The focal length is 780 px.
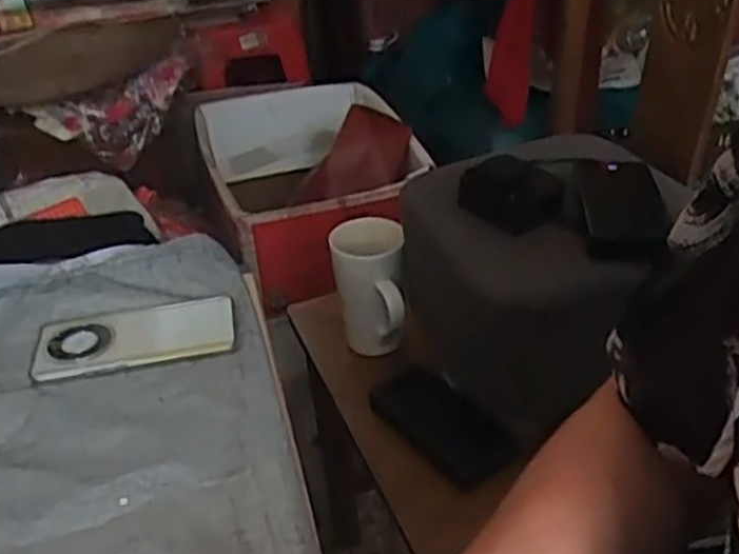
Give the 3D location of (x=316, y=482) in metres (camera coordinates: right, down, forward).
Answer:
(-0.081, 0.319, 1.212)

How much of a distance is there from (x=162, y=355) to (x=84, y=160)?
72.5 centimetres

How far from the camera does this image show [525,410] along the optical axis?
76.4 centimetres

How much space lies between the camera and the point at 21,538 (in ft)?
1.60

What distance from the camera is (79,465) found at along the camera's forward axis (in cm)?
54.0

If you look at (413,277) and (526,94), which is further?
(526,94)

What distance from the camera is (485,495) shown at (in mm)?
732

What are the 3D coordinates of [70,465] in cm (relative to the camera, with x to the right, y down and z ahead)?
(-20.5, 12.9, 54.2)

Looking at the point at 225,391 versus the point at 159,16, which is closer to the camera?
the point at 225,391

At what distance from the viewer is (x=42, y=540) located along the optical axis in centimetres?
48.9

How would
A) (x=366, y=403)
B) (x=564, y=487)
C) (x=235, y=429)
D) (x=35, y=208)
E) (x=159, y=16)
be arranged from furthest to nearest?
(x=159, y=16), (x=35, y=208), (x=366, y=403), (x=235, y=429), (x=564, y=487)

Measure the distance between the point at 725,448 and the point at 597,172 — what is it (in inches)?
19.55

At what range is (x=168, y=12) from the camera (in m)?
1.67

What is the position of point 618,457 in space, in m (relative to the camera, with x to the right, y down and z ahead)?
(0.120, 0.087, 0.372)

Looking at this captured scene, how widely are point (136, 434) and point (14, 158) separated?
82.9 centimetres

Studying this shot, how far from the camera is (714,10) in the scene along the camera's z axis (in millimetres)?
759

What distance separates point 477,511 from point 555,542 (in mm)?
403

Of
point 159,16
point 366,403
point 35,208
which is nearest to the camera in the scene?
point 366,403

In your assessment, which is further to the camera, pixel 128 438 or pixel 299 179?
pixel 299 179

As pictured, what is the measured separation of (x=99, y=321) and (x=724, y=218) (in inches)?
20.65

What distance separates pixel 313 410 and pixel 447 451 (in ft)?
1.70

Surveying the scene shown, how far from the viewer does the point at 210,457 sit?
1.779 feet

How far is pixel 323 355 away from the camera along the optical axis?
3.000ft
